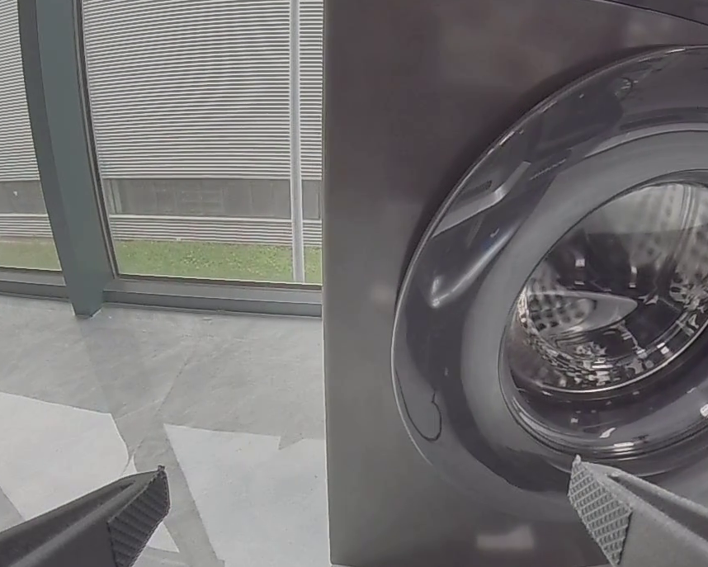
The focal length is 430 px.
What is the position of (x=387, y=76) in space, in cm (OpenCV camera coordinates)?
(2.1, -13.3, 25.7)

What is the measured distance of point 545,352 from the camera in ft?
1.456

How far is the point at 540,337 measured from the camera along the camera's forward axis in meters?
0.437

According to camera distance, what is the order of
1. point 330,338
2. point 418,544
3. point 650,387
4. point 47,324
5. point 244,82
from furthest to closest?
point 47,324
point 244,82
point 418,544
point 650,387
point 330,338

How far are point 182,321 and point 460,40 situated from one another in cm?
107.4

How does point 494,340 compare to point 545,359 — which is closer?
point 494,340

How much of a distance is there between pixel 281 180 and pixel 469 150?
2.774ft

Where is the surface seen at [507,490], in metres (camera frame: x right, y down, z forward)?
(0.154, 0.212, 0.401)

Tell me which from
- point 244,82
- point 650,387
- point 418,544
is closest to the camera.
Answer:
point 650,387

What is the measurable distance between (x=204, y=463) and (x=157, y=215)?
0.708 metres

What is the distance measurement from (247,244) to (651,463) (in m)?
1.029

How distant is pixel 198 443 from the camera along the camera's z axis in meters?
0.774

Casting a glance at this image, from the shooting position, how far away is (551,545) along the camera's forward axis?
507 millimetres

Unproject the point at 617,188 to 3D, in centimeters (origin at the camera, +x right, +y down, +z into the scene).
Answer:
(18.1, -6.4, 26.2)

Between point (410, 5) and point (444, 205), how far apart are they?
0.419 feet

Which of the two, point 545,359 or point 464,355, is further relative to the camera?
point 545,359

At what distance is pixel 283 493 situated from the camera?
2.274ft

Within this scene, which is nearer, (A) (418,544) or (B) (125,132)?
(A) (418,544)

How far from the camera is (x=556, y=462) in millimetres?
403

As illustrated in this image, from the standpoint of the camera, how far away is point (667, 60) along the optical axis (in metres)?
0.211

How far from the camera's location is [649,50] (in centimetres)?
22.6

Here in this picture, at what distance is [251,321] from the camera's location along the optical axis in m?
1.149

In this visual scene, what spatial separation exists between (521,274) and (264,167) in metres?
0.875
